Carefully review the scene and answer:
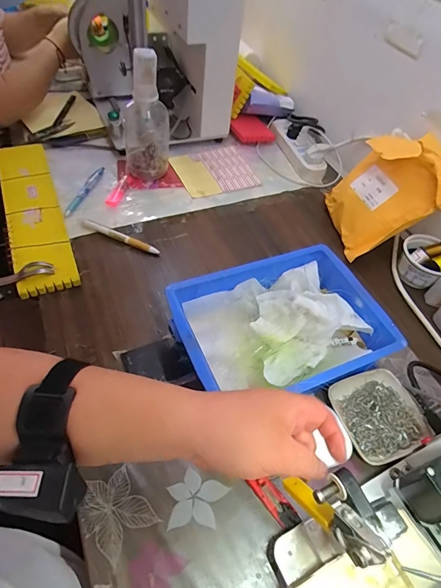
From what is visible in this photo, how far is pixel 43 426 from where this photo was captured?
0.857ft

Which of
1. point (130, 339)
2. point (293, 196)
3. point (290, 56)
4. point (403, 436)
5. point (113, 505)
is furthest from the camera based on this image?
point (290, 56)

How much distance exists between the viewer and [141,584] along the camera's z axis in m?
0.324

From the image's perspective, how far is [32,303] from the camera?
98.9 cm

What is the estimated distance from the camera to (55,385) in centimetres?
27.8

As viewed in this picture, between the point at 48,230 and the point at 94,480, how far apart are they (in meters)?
0.376

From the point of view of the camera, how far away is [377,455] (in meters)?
0.400

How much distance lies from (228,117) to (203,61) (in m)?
0.127

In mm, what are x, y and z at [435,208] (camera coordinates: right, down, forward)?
(316, -126, 539)

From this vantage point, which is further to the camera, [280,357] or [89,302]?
[89,302]

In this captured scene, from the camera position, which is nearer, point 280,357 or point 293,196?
point 280,357

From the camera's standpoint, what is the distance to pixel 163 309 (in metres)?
0.515

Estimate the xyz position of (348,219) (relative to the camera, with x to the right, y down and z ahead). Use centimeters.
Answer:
(21.6, -12.6, 61.9)

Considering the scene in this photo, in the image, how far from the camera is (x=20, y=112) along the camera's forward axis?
794 millimetres

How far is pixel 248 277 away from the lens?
1.593 feet

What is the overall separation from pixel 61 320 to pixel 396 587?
0.458 metres

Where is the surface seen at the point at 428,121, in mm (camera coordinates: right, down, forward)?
(324, -269, 574)

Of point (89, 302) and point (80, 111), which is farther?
point (80, 111)

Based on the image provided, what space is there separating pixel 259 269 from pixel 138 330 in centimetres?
18.0

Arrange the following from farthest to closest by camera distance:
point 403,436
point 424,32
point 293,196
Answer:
1. point 293,196
2. point 424,32
3. point 403,436

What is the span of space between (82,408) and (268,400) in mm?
137

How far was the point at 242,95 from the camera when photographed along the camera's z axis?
2.637ft

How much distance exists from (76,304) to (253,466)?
347mm
